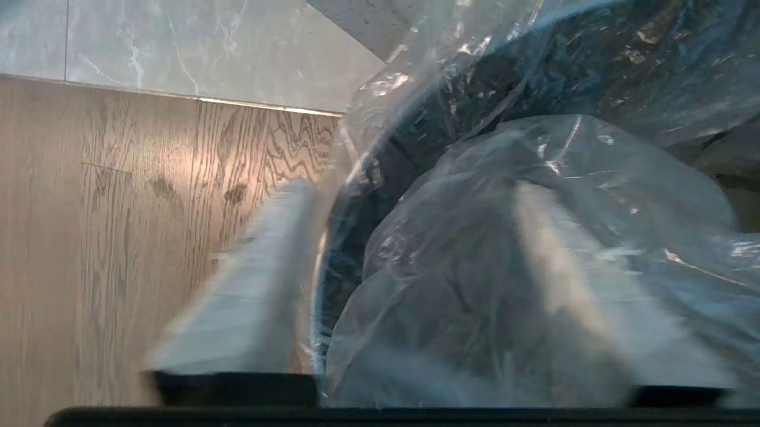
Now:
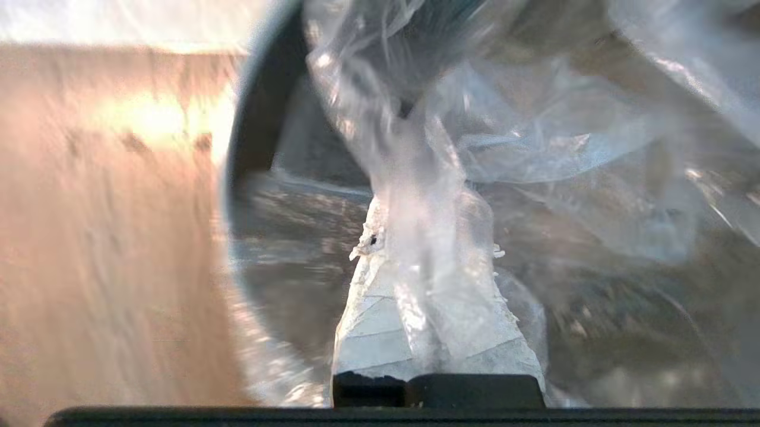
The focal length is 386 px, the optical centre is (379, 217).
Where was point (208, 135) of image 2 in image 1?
[241, 187]
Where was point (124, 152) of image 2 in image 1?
[151, 193]
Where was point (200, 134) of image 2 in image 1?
[234, 186]
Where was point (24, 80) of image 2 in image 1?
[69, 117]
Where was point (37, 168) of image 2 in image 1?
[59, 201]
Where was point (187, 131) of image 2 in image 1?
[221, 181]
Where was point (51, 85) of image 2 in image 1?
[94, 123]
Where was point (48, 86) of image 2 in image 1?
[91, 125]
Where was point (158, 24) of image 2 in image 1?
[211, 78]
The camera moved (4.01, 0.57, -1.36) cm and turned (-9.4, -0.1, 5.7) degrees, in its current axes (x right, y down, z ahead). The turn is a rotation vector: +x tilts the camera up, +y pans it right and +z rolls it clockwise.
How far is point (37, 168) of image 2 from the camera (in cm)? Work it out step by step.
Match in image 1: (59, 201)
Lens distortion: small
Corrected for the turn = (59, 201) rotated by (9.4, 0.1, -5.7) degrees = (53, 169)
Shift in x = 53 - 37 = 16 px
Pixels from centre = 53 - 379 = -326 px
Depth = (focal length * move right - pixels from centre * move ahead) / shift = (386 * 4.01 - (-326) * (-1.36)) / 16 = (1547.86 - 443.36) / 16 = 1104.5 / 16 = 69.0 cm
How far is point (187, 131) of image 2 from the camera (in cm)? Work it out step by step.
Match in image 1: (221, 181)
Lens distortion: small
Corrected for the turn = (221, 181) rotated by (9.4, 0.1, -5.7) degrees = (212, 132)
Shift in x = 212 - 187 = 25 px
Pixels from centre = 212 - 379 = -167 px
Depth = (focal length * move right - pixels from centre * move ahead) / shift = (386 * 4.01 - (-167) * (-1.36)) / 25 = (1547.86 - 227.12) / 25 = 1320.74 / 25 = 52.8 cm
